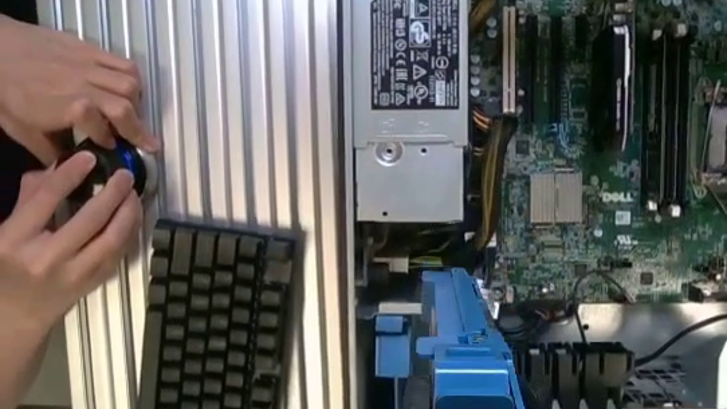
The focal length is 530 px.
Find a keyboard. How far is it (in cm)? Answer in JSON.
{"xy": [216, 360], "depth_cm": 45.6}
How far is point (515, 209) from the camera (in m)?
0.457
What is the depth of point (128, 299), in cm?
49.1
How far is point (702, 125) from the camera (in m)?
0.449
